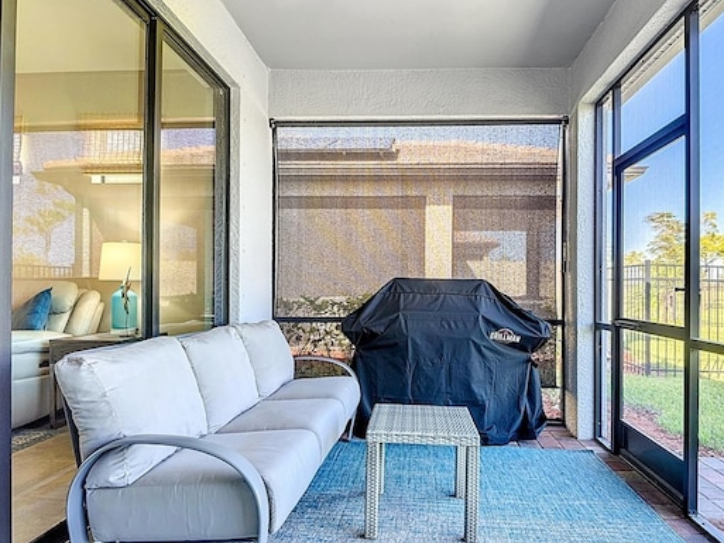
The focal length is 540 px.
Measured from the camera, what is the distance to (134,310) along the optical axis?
8.98 ft

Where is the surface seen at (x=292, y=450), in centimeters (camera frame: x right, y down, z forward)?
(-26, 69, 211)

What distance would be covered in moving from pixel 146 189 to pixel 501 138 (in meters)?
2.80

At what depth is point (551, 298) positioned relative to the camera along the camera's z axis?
4.30 meters

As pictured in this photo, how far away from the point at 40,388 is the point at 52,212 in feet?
2.21

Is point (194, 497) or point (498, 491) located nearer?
point (194, 497)

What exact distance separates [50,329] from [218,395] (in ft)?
2.44

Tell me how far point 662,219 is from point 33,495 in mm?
3255

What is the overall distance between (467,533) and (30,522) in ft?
5.54

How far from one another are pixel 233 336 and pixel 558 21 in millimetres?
2845

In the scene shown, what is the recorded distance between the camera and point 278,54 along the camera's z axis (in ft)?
13.6

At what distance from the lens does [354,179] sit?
14.7ft

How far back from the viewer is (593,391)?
154 inches

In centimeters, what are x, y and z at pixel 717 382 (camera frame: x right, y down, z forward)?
(164, 51, 238)

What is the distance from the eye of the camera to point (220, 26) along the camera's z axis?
3.41 metres

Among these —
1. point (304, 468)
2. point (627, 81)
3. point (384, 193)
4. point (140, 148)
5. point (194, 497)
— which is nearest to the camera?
point (194, 497)

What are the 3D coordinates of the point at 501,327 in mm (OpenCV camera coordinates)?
(1031, 416, 3921)

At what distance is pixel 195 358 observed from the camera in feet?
8.29

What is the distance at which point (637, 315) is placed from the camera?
3262 mm

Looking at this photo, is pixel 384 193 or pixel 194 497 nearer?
pixel 194 497

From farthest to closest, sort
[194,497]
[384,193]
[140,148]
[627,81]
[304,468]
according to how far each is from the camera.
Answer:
[384,193]
[627,81]
[140,148]
[304,468]
[194,497]

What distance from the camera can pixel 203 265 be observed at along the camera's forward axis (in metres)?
3.64

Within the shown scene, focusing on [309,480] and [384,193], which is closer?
[309,480]
